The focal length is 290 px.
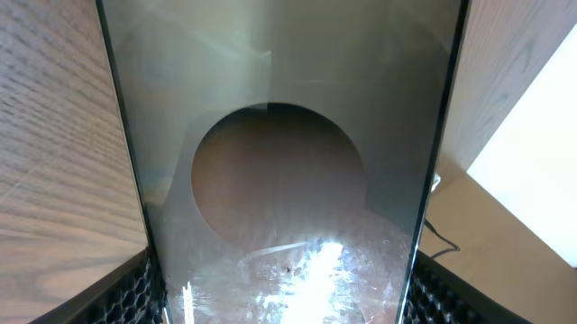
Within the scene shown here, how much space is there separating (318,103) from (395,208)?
0.118 ft

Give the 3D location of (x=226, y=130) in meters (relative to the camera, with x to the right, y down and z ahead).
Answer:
(-0.017, -0.008, 0.076)

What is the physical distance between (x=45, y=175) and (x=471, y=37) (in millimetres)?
308

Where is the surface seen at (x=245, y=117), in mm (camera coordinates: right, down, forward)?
(-12, -11, 75)

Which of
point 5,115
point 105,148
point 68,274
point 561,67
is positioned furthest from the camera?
point 561,67

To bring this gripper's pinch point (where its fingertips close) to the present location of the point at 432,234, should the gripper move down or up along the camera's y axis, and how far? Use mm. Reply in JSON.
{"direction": "down", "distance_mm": 193}

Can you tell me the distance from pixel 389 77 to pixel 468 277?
0.978 meters

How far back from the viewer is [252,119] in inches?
2.94

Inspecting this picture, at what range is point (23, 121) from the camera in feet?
0.342

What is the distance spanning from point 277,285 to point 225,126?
0.051m

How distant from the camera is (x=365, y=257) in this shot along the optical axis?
0.281ft

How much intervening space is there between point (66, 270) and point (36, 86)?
14.0cm

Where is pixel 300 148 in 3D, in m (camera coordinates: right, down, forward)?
(0.003, -0.004, 0.077)

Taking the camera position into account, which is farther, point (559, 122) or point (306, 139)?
point (559, 122)

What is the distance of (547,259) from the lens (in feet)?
2.613

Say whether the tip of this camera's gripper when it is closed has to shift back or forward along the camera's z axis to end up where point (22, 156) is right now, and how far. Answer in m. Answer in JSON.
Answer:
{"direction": "forward", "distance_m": 0.018}

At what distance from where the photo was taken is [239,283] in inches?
3.54

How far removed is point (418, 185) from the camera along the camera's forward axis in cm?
7.9

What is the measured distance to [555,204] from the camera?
67.8cm

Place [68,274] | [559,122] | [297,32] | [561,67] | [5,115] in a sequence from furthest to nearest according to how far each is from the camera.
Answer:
[559,122] > [561,67] > [68,274] > [5,115] > [297,32]

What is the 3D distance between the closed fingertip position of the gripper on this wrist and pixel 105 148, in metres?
0.099

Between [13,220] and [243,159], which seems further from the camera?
[13,220]

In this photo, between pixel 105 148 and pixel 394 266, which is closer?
pixel 394 266

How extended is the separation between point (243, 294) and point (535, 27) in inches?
15.88

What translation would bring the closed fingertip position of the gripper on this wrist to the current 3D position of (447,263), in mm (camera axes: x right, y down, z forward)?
(470, 269, 775)

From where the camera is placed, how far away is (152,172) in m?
0.079

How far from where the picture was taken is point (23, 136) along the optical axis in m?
0.108
